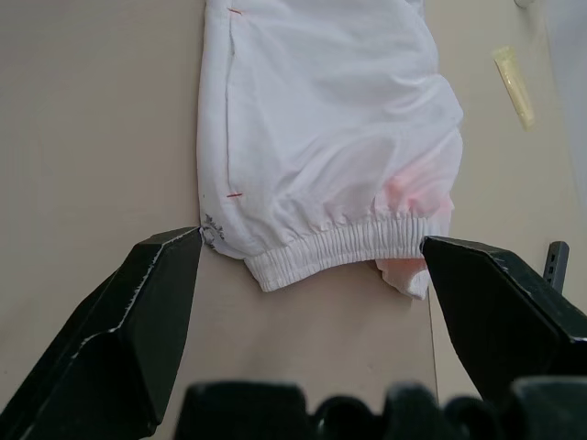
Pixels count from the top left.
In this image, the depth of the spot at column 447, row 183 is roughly 258 mm.
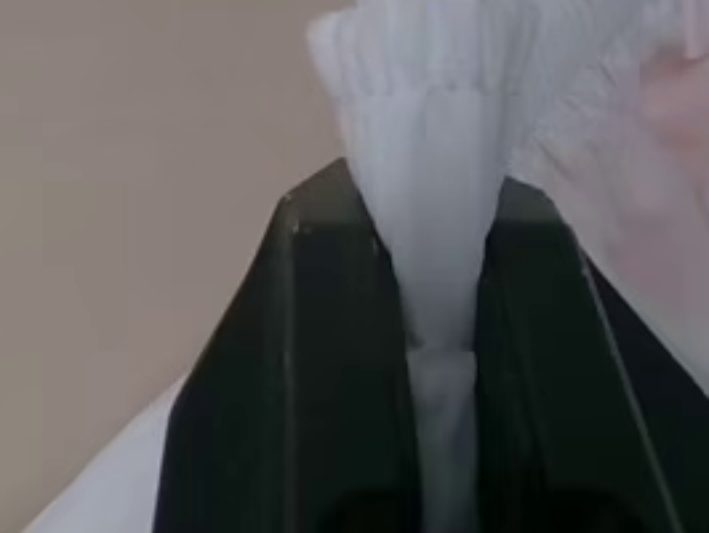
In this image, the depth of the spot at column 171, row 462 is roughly 64 mm.
